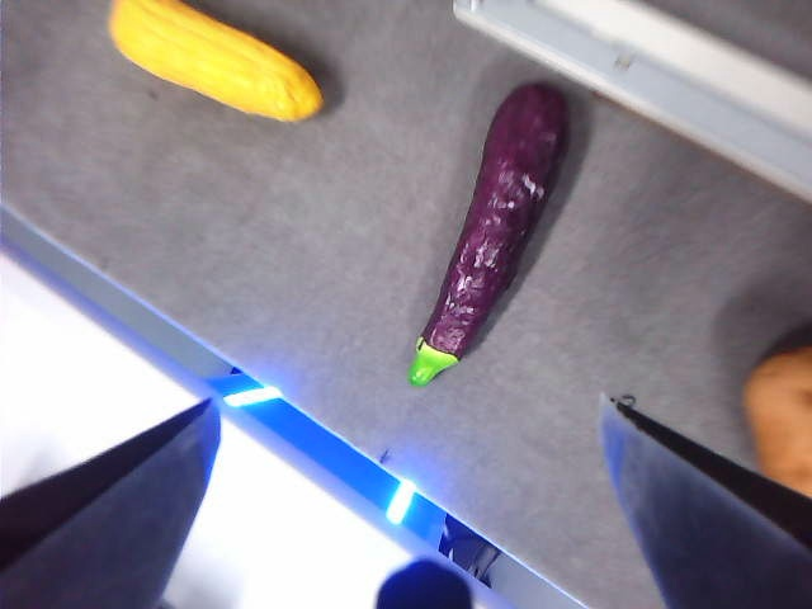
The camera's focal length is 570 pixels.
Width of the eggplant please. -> About 0.034 m.
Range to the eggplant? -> About 0.283 m.
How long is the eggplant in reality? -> About 0.152 m.
